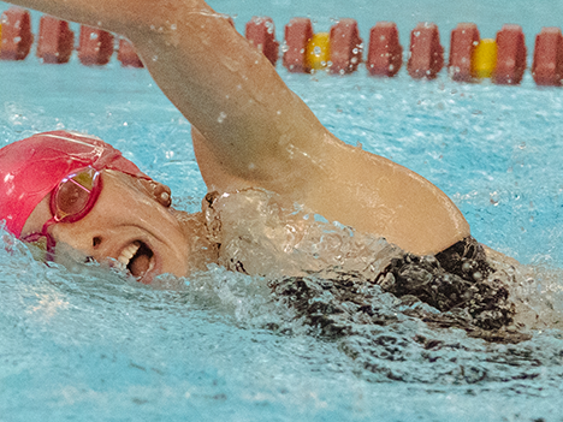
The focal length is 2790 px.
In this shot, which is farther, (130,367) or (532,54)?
(532,54)

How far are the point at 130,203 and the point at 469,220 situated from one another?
7.37 feet

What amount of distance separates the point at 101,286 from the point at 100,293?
0.03 m

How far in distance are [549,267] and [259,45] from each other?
3054 millimetres

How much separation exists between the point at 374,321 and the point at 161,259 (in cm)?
38

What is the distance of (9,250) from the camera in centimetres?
481

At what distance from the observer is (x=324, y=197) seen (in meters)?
4.57

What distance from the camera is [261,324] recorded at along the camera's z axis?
484 cm

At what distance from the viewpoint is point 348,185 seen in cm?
459

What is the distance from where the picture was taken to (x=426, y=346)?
4.66 meters

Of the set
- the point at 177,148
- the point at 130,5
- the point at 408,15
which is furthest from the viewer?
the point at 408,15

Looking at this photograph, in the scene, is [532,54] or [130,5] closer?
[130,5]

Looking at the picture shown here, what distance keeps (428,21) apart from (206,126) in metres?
5.43

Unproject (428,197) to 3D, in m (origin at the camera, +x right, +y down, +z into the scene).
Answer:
(0.25, -0.02, 4.77)

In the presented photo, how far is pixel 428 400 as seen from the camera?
14.7 feet

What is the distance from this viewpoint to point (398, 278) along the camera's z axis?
185 inches

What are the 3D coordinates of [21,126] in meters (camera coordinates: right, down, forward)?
(-0.69, -0.22, 7.40)

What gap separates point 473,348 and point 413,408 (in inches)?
9.8

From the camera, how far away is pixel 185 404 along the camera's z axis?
4536 millimetres

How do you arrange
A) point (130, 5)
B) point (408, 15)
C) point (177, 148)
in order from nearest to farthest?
point (130, 5)
point (177, 148)
point (408, 15)

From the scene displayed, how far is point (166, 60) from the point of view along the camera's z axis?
4225 mm

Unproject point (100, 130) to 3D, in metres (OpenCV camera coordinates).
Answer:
(-0.50, -0.22, 7.62)
